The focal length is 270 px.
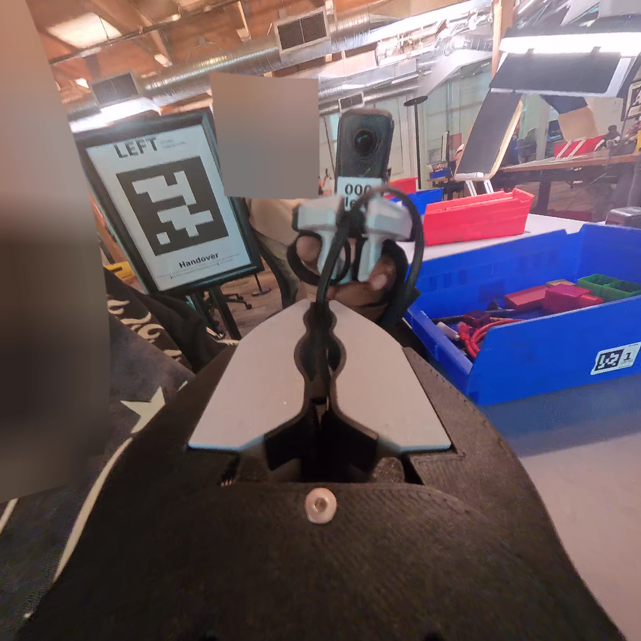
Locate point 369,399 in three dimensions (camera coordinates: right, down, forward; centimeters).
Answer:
(1.4, 2.2, 7.6)

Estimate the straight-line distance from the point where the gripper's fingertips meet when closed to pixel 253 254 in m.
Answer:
0.493

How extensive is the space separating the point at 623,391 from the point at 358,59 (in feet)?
22.070

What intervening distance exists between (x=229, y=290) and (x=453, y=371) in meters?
3.679

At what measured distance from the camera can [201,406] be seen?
0.073 m

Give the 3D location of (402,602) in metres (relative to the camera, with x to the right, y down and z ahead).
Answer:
(0.012, 0.041, 0.039)

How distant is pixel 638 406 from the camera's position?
0.245 metres

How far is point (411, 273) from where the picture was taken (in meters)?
0.171

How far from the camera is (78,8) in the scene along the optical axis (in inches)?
116.89

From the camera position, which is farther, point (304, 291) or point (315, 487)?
point (304, 291)

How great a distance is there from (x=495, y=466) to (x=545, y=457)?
23.5cm

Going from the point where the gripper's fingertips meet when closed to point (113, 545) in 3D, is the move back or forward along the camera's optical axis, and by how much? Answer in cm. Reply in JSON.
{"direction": "back", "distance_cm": 9.7}

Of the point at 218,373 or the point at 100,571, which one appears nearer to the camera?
the point at 100,571

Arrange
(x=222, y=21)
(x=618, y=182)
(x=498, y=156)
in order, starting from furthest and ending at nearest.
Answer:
(x=222, y=21) → (x=618, y=182) → (x=498, y=156)

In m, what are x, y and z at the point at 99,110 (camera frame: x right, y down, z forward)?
(-3.153, -3.006, 3.840)

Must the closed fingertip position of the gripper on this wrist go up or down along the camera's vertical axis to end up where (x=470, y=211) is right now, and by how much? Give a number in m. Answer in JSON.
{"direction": "up", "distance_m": 0.319}

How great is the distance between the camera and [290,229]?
0.993m

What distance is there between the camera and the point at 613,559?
0.165 m

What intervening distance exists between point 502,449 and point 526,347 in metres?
0.224

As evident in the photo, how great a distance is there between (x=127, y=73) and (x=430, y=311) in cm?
535.8

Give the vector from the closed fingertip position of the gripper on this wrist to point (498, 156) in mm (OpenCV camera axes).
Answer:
(628, -571, 805)

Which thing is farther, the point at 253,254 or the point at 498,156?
the point at 498,156

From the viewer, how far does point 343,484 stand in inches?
2.09

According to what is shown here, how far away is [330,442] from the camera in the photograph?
0.900 feet

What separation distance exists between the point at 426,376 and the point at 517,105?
125.9cm

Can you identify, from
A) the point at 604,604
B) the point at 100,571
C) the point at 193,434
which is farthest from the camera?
the point at 604,604

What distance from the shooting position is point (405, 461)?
0.203 feet
